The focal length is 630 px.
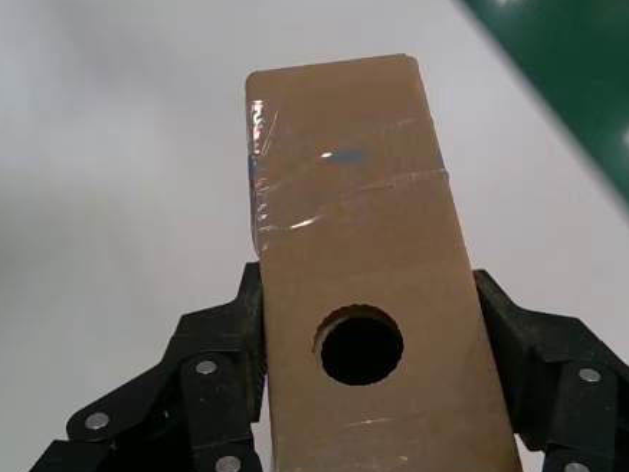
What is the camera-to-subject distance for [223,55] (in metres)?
0.627

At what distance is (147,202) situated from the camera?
0.526 metres

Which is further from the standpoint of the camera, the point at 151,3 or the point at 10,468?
the point at 151,3

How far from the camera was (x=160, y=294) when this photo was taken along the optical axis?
47.7 centimetres

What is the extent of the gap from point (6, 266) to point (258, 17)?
0.348 metres

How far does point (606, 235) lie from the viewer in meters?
0.496

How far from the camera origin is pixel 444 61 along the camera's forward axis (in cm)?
61.6

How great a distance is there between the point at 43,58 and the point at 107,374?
1.148 ft

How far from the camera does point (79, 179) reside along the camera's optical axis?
542 millimetres

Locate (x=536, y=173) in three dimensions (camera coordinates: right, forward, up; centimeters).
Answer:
(18.9, 53.4, 5.3)

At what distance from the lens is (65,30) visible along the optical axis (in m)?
0.651

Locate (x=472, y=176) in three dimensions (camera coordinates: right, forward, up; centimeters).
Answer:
(13.4, 53.4, 5.0)

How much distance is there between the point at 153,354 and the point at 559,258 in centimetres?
31.7

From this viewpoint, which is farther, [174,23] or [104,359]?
[174,23]

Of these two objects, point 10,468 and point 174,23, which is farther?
point 174,23

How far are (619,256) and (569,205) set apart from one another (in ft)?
0.193

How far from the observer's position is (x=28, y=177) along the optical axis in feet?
1.789

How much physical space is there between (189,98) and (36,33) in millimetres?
189

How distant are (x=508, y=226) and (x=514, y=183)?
46mm

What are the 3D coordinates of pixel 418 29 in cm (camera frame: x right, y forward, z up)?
(10.5, 64.4, 20.7)

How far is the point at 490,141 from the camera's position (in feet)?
1.824
